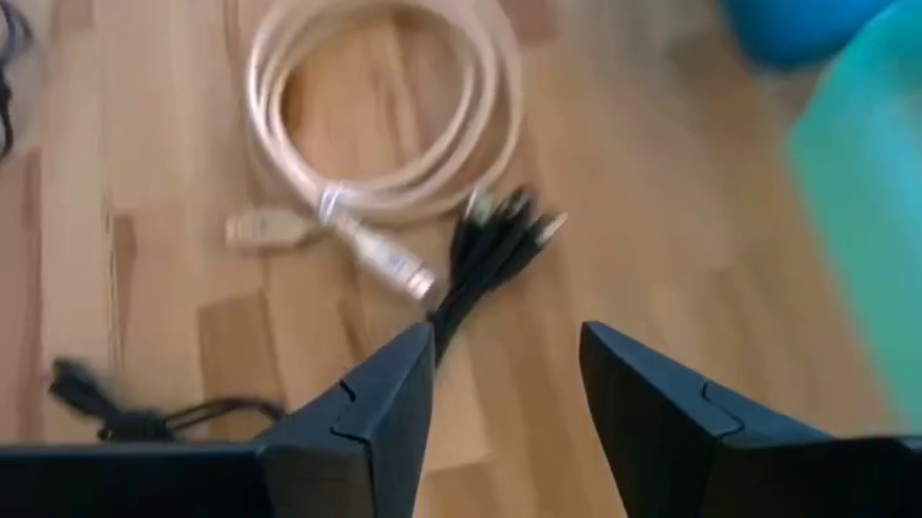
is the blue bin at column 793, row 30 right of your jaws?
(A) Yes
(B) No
A
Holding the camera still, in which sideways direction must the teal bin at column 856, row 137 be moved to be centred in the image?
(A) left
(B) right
A
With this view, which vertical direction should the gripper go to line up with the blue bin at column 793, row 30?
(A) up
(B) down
A
